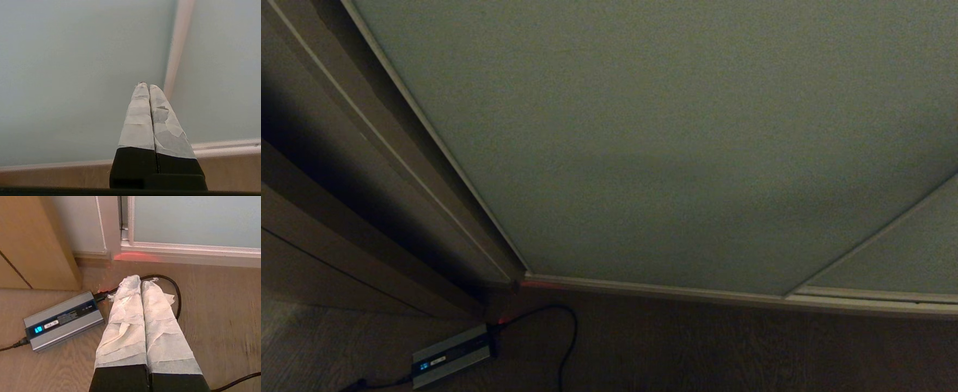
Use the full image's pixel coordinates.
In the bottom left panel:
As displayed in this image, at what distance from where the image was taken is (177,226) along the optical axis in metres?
0.715

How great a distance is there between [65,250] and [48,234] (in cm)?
8.3

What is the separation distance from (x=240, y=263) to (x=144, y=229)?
1.169 ft

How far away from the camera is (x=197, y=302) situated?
0.800m

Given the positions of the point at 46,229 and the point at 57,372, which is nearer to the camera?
the point at 46,229

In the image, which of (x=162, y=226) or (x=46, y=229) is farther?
(x=162, y=226)

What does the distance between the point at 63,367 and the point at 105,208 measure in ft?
1.566

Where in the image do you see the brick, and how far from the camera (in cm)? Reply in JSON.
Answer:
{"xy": [63, 321], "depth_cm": 71.8}

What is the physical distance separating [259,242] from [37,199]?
2.187ft

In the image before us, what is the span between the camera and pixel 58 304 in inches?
29.02

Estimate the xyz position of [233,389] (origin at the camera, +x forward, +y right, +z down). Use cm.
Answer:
(69.7, 29.1, 27.1)

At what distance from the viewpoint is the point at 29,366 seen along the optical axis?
0.719m

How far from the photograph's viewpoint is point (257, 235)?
0.739m

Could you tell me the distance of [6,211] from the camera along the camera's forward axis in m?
0.453

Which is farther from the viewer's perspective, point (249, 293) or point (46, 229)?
point (249, 293)

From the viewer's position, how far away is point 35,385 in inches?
27.52

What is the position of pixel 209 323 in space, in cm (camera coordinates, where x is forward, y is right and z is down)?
(77.3, 24.5, 9.1)

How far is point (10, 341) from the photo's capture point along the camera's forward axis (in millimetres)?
749
